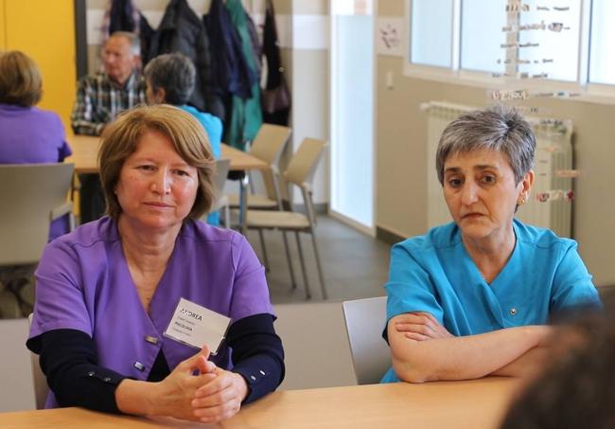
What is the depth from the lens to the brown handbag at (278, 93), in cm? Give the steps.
Opposite edges: (282, 76), (281, 110)
Real size across the line of sight ≈ 29.6 cm
Size in the image = √((282 − 281)² + (110 − 76)²) = 34 px
Focal length ≈ 930 px
Depth = focal length × real size ÷ size in the image = 930 × 29.6 ÷ 34 = 809.6 cm
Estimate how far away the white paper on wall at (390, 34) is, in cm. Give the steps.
Opposite edges: (391, 17), (391, 55)
Real size across the line of sight ≈ 28.5 cm
Size in the image = 55 − 17 = 38 px
Depth = focal length × real size ÷ size in the image = 930 × 28.5 ÷ 38 = 697.5 cm
